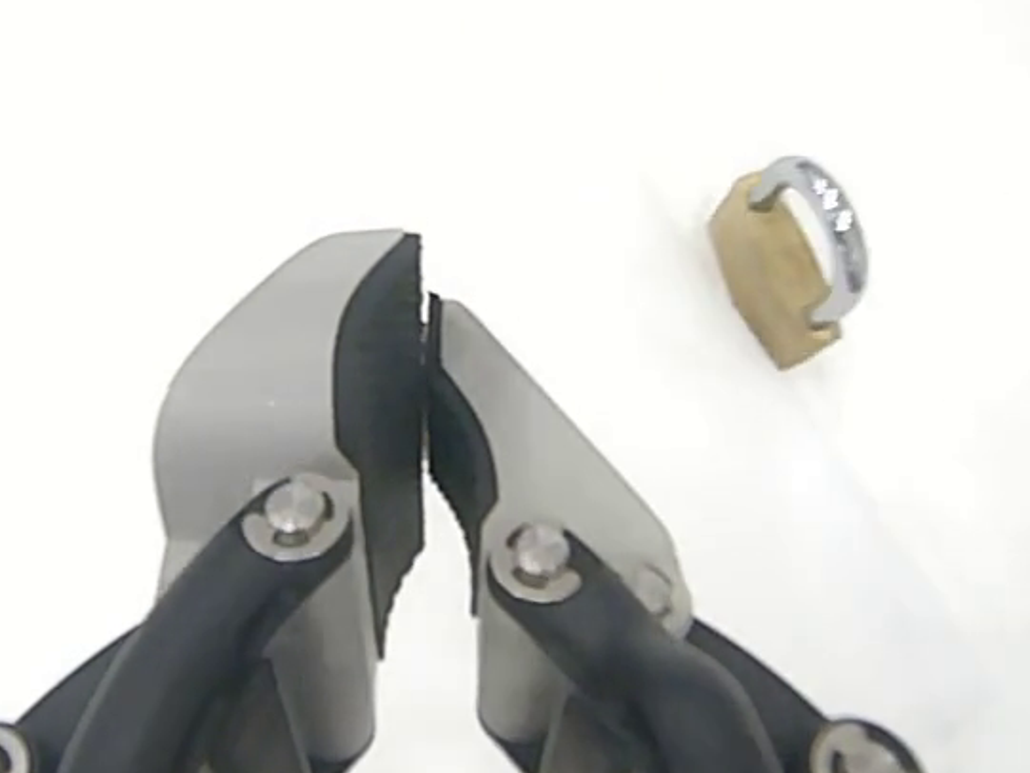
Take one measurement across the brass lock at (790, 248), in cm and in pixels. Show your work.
Real size ≈ 4.3 cm
Edges: (752, 172), (836, 341)
Size in pixels = √((836 - 752)² + (341 - 172)²) = 189 px
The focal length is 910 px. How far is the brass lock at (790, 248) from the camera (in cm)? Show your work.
Distance from the camera = focal length · real size / size in pixels = 910 · 4.3 / 189 = 20.7 cm
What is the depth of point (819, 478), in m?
0.23
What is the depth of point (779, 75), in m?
0.26
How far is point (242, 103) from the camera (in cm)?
26.3
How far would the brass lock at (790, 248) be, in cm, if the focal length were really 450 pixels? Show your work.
Distance from the camera = focal length · real size / size in pixels = 450 · 4.3 / 189 = 10.2 cm
